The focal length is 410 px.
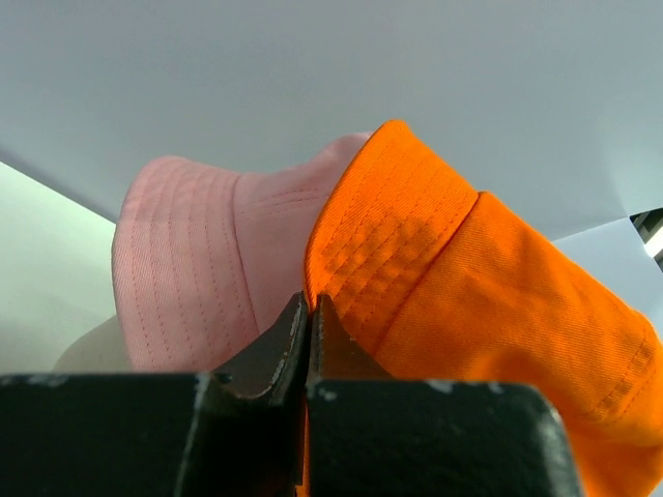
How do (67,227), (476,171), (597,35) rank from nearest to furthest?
(597,35), (67,227), (476,171)

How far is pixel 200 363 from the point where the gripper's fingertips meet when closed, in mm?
47

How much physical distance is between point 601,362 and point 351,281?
0.099 metres

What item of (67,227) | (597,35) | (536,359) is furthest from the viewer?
(67,227)

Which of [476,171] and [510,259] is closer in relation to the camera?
[510,259]

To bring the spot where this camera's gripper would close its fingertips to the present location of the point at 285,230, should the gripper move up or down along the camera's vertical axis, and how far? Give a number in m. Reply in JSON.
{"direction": "up", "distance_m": 0.027}

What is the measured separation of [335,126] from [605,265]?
2.736 ft

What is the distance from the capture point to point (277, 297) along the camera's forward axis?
0.159 meters

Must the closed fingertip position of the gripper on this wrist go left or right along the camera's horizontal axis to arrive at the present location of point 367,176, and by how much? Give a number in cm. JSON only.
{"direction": "right", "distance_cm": 2.0}

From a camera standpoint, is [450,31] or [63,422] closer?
[63,422]

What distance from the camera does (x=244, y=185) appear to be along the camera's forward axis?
18.7 cm

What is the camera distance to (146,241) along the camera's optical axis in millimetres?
165

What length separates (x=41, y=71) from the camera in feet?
1.340

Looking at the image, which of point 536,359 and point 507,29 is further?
point 507,29

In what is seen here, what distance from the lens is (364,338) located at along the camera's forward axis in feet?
0.511

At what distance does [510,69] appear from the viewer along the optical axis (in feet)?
1.704

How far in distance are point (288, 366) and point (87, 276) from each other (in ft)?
1.870

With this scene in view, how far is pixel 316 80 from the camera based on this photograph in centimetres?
48.3

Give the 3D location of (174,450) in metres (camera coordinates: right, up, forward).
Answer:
(-0.012, -0.015, 0.030)

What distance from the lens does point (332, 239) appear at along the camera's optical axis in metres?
0.152

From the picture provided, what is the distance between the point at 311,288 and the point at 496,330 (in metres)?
0.074

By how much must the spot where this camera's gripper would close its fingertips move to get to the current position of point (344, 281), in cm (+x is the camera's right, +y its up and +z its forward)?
(1.1, 0.7, 0.6)

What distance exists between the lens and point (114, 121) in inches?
18.79

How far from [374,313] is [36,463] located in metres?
0.134

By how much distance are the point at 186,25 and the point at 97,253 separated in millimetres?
352

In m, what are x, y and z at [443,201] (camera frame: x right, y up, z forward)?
(0.047, 0.021, 0.168)

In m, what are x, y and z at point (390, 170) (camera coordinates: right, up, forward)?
(0.025, 0.033, 0.165)
